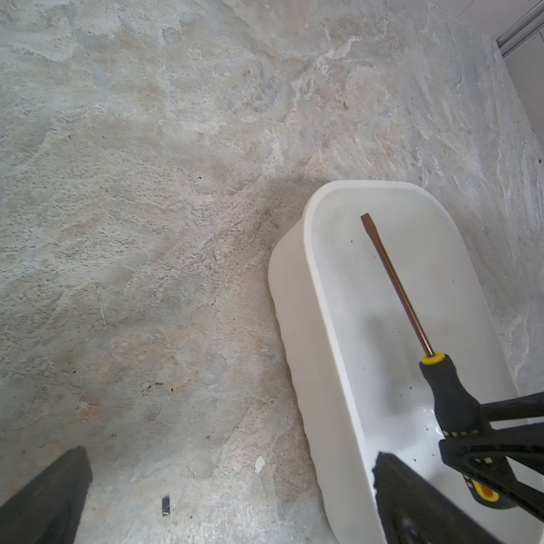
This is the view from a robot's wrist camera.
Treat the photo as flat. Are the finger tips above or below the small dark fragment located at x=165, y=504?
Above
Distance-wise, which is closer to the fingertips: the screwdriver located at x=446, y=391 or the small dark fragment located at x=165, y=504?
small dark fragment
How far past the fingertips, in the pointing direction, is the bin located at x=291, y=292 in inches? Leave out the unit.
4.5
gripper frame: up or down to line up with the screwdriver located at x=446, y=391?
down
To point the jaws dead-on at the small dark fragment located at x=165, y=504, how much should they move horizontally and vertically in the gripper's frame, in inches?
left: 1.7, down: 4.0
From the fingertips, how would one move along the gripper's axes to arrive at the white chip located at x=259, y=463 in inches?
right: 0.5, down: 4.3, forward: 2.6
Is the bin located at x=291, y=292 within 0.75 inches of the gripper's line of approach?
No
